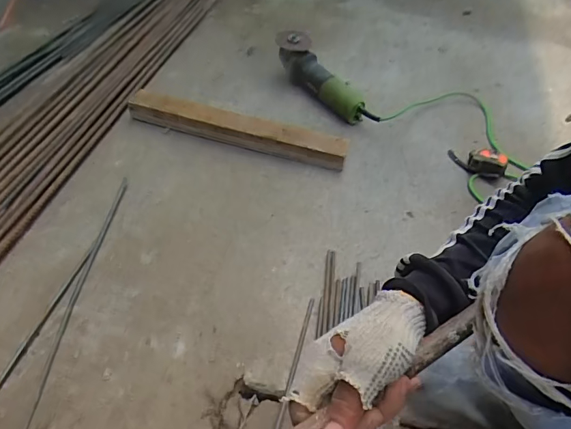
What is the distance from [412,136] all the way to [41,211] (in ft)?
2.420

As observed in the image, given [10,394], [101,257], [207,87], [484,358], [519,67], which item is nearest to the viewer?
[484,358]

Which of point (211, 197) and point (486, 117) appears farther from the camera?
point (486, 117)

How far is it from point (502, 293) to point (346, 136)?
617 mm

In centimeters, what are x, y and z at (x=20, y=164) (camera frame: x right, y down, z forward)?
(-49.5, -9.4, 76.7)

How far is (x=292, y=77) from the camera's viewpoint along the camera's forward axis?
0.889 meters

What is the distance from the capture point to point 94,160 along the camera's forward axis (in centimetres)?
79.0

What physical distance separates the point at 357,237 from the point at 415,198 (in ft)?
0.524

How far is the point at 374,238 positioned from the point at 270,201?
0.199m

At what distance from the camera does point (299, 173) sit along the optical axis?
30.98 inches

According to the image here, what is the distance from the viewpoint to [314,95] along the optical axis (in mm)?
863

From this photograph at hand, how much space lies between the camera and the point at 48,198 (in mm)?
741

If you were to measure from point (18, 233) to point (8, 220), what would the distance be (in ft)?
0.102

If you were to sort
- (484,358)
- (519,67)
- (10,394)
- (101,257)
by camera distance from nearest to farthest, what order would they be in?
(484,358) → (10,394) → (101,257) → (519,67)

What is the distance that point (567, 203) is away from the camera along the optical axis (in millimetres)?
250

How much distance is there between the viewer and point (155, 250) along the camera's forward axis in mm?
701

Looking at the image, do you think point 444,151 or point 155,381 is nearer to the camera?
point 155,381

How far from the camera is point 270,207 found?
29.54 inches

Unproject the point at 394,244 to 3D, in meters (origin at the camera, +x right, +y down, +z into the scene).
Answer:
(0.192, 0.053, 0.722)

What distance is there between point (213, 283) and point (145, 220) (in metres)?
0.179

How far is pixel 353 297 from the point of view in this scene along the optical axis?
660 millimetres

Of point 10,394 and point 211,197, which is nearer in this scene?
point 10,394

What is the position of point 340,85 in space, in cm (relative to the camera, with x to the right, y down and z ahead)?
(11.6, -27.1, 86.4)
